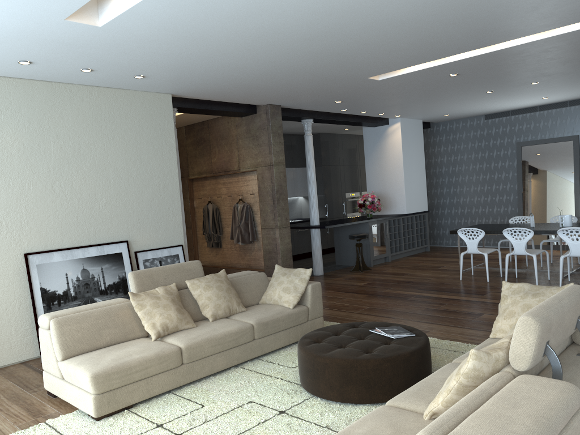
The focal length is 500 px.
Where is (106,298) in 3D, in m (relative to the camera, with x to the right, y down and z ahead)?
(-2.13, 0.95, 5.84)

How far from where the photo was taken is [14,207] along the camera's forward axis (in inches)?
208

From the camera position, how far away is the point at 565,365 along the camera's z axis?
2.53 metres

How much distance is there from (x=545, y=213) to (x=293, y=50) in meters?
7.68

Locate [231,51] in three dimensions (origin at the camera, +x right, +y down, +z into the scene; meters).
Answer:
(-0.58, -1.64, 4.95)

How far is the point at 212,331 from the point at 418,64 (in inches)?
156

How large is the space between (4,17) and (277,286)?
338 centimetres

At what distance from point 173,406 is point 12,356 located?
2475 millimetres

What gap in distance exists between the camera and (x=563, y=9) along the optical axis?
4.46 meters

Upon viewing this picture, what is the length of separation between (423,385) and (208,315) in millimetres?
2440

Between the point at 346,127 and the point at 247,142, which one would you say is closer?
the point at 247,142

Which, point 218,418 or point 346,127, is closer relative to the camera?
point 218,418

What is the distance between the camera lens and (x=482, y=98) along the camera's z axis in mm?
9027

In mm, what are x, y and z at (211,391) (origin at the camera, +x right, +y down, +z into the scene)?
(-632, 1399, 4047)

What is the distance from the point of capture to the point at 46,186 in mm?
5509

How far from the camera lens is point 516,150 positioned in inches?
426

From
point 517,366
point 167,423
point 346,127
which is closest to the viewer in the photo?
point 517,366

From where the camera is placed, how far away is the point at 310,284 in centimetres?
532

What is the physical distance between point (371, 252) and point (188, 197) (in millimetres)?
3751

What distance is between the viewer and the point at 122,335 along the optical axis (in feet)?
14.2

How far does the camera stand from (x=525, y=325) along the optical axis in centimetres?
220

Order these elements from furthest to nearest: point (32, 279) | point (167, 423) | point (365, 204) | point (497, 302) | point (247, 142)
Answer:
point (365, 204) > point (247, 142) > point (497, 302) > point (32, 279) > point (167, 423)

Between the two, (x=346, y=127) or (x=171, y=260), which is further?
(x=346, y=127)
